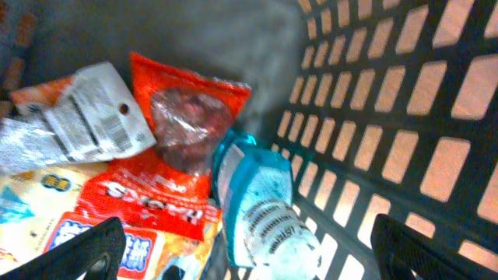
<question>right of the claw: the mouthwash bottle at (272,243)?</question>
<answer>yes</answer>
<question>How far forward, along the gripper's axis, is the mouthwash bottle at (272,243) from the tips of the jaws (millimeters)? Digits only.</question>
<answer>7</answer>
